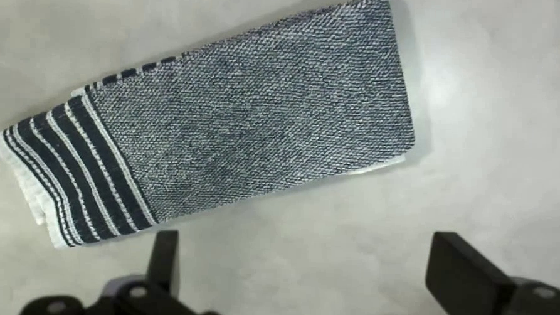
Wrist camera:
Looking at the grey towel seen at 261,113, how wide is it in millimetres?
154 millimeters.
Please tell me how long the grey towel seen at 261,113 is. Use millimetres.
394 millimeters.
